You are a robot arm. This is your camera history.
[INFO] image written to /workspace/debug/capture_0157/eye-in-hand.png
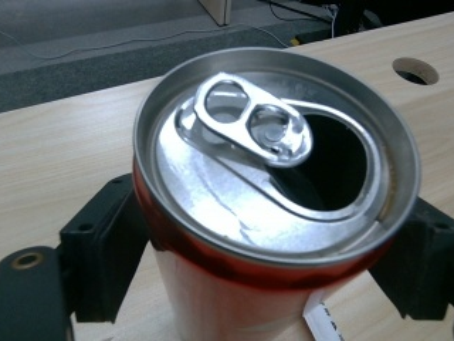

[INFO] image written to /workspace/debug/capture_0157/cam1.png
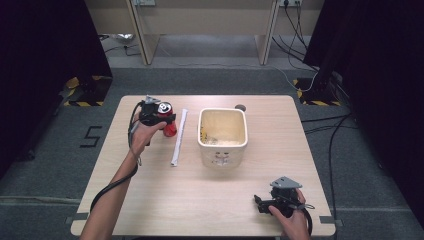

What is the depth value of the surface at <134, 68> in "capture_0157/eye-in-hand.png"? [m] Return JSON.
{"answer_m": 1.32}
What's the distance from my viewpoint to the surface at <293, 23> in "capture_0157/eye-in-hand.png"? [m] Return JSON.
{"answer_m": 1.63}
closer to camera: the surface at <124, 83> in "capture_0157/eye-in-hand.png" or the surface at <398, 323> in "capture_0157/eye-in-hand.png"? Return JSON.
{"answer": "surface at <398, 323> in \"capture_0157/eye-in-hand.png\""}
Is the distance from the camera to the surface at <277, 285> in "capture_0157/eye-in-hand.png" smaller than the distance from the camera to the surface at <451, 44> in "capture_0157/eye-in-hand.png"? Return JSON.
{"answer": true}
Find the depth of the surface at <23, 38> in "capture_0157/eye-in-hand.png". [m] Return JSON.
{"answer_m": 1.39}
